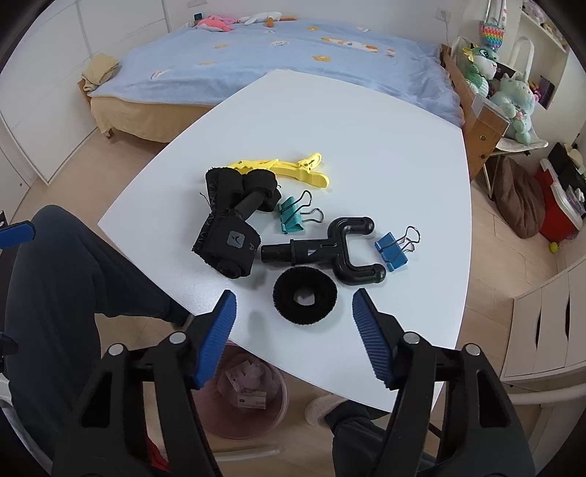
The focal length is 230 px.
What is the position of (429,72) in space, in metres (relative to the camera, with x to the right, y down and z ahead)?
(0.454, -0.549, 0.494)

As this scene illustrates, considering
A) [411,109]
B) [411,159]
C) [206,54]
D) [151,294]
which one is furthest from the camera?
[206,54]

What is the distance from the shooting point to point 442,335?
0.414 feet

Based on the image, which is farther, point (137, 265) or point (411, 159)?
point (411, 159)

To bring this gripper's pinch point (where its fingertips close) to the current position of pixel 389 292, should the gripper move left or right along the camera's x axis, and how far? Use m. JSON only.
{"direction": "right", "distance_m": 0.066}

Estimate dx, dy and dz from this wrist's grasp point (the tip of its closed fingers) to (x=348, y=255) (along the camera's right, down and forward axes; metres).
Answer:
(0.036, -0.025, 0.018)

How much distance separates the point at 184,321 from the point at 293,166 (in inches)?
20.11

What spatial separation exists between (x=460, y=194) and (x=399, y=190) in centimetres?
8.2

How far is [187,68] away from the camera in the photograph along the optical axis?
1.660 feet

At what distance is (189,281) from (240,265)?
0.165 ft

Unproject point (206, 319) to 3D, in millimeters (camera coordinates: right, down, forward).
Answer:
(-37, 35, 87)

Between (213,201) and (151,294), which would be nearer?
(213,201)

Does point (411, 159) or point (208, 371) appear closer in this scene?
point (208, 371)

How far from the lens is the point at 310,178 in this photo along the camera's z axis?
18.3 centimetres

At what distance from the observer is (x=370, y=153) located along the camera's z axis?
0.211 m

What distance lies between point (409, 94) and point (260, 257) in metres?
0.568

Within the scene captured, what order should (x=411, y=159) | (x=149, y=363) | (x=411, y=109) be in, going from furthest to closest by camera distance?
(x=411, y=109), (x=411, y=159), (x=149, y=363)

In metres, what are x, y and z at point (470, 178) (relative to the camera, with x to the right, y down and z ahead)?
(0.347, -0.115, 0.328)

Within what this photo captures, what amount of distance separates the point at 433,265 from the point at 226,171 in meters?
0.173

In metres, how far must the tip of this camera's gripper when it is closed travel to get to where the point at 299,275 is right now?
0.015

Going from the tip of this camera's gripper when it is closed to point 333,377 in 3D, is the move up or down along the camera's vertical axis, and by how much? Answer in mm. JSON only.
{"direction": "down", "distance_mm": 50}

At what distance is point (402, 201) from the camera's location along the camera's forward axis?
18.2 centimetres

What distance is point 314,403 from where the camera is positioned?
1.486 feet

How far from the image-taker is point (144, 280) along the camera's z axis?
36.3cm

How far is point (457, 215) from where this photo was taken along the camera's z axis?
0.577 feet

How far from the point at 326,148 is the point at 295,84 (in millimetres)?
173

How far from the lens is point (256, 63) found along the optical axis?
1.650 feet
